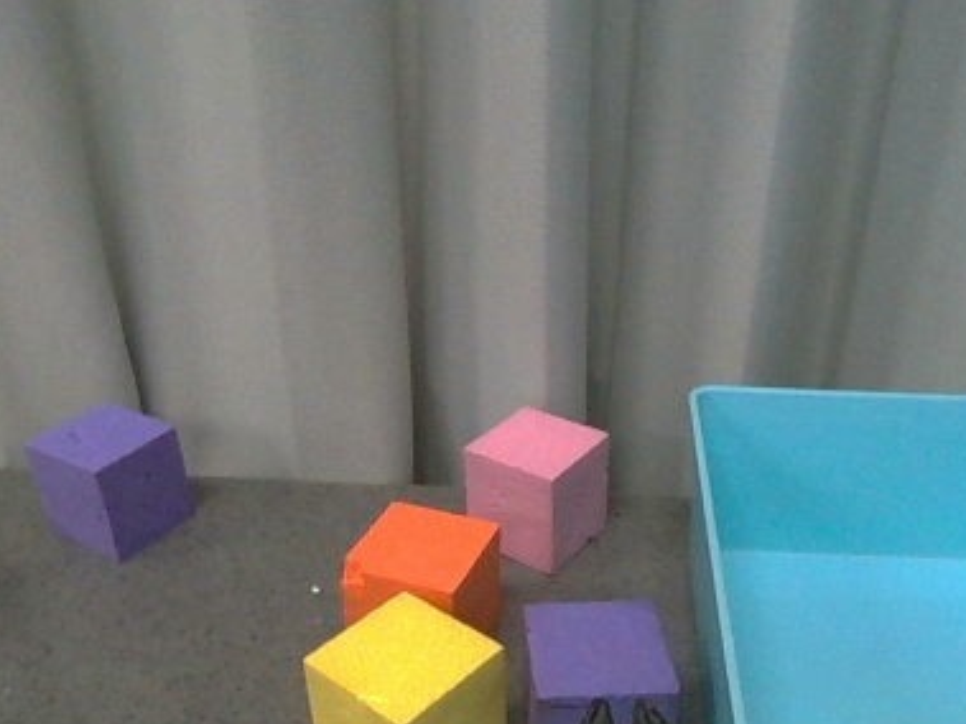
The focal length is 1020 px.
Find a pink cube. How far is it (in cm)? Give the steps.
Pixel: (536, 475)
Edges: (536, 411), (536, 567)
Size in pixels = 567 - 411 = 156 px
Physical size: about 9.1 cm
Distance from the camera = focal length * physical size / size in pixels = 1020 * 9.1 / 156 = 59.5 cm
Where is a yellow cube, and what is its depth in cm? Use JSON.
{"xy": [411, 702], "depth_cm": 39.6}
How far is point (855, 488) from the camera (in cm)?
56.8
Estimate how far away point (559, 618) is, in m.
0.44
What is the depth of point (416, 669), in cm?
41.1
